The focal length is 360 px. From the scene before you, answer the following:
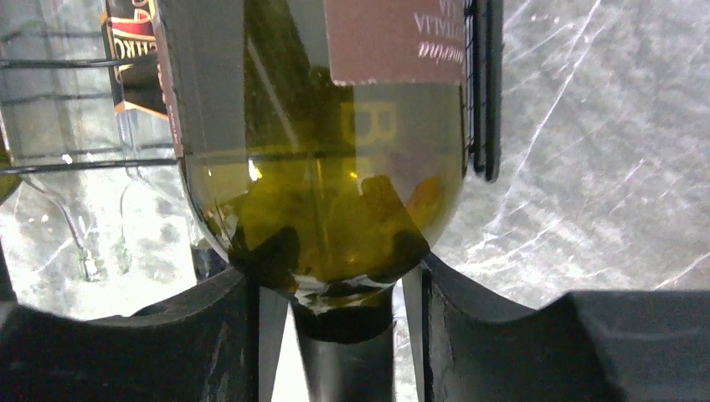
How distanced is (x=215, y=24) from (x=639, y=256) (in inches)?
11.03

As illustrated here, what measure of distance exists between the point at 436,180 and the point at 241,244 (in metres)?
0.048

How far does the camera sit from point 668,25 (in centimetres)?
20.8

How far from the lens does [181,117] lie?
8.2 cm

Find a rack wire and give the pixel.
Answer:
(481, 100)

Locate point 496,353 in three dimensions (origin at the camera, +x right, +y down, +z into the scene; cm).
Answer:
(1.8, 2.1, 4.9)

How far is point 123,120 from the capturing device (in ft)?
0.557

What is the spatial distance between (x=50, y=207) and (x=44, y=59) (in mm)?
113

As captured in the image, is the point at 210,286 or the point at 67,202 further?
the point at 67,202

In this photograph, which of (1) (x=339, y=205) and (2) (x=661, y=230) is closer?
(1) (x=339, y=205)

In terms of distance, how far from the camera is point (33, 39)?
0.823 feet

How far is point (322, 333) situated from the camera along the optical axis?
0.099 m

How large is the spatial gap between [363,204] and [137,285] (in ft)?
0.944

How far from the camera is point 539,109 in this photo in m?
0.226

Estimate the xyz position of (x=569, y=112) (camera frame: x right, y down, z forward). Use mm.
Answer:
(130, -54, 224)

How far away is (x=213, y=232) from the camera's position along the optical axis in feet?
0.288

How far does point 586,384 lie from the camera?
3.1cm

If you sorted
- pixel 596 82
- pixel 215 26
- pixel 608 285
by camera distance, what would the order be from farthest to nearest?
pixel 608 285
pixel 596 82
pixel 215 26
